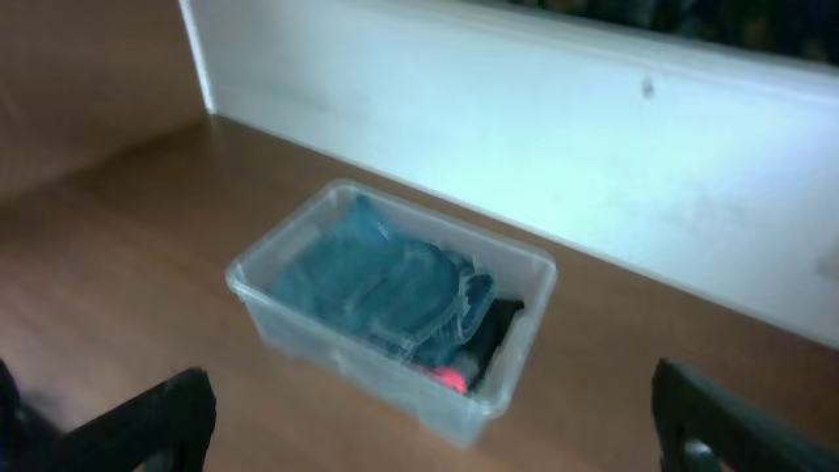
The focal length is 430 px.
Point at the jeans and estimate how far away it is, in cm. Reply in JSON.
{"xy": [400, 293], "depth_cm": 59.8}
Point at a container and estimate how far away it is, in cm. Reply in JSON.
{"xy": [455, 414], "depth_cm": 49.4}
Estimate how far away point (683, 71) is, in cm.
62.5
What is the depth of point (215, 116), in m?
1.190
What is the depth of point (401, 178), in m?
1.011
